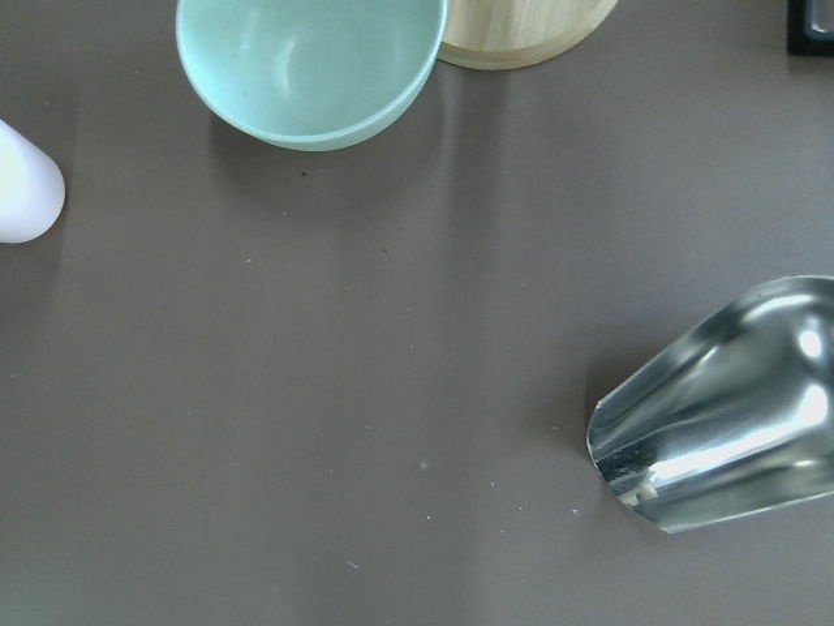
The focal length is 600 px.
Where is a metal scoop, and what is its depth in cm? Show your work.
Pixel: (730, 417)
Edge pixels: (700, 324), (747, 515)
Size in pixels = sqrt((747 - 700)**2 + (515 - 324)**2) = 197 px
Real size ~ 9.8 cm
Distance from the camera = focal length * real size / size in pixels = 600 * 9.8 / 197 = 29.8 cm
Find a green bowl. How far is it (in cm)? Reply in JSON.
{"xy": [312, 64], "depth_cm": 35.3}
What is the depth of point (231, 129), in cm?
35.7
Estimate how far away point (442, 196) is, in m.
0.341
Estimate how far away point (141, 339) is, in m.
0.347
